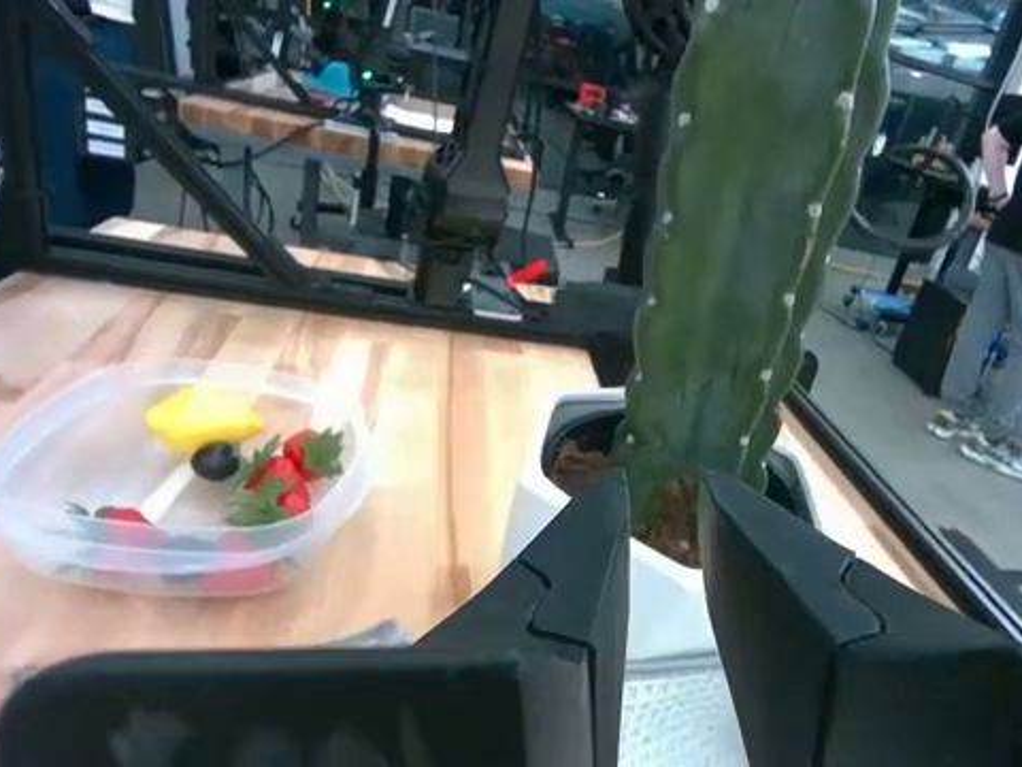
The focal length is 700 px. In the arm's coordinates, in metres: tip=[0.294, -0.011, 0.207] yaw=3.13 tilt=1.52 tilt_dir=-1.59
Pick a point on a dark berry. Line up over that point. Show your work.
Dark berry: pixel (216, 461)
Spot straight below the gripper: below the picture
Offset right in the picture ≈ -0.204 m
Offset up in the picture ≈ 0.255 m
Picture right, in the arm's axes = (cos(yaw), sin(yaw)) = (cos(3.13), sin(3.13)) = (-1.000, 0.012)
Picture up, in the arm's axes = (-sin(yaw), cos(yaw)) = (-0.012, -1.000)
Move = offset right * picture right + offset up * picture up = -0.204 * (-1.000, 0.012) + 0.255 * (-0.012, -1.000) = (0.201, -0.257) m
Goal = tip + move = (0.294, -0.011) + (0.201, -0.257) = (0.495, -0.268) m
Length of the move = sqrt(0.201^2 + (-0.257)^2) = 0.326 m
Lined up before moving (within 0.02 m)? 0.326 >= 0.02, so no
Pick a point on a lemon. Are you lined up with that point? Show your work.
Lemon: pixel (205, 412)
Spot straight below the gripper: below the picture
Offset right in the picture ≈ -0.224 m
Offset up in the picture ≈ 0.282 m
Picture right, in the arm's axes = (cos(yaw), sin(yaw)) = (cos(3.13), sin(3.13)) = (-1.000, 0.012)
Picture up, in the arm's axes = (-sin(yaw), cos(yaw)) = (-0.012, -1.000)
Move = offset right * picture right + offset up * picture up = -0.224 * (-1.000, 0.012) + 0.282 * (-0.012, -1.000) = (0.221, -0.285) m
Goal = tip + move = (0.294, -0.011) + (0.221, -0.285) = (0.515, -0.296) m
Length of the move = sqrt(0.221^2 + (-0.285)^2) = 0.361 m
Lined up (within 0.02 m)? 0.361 >= 0.02, so no
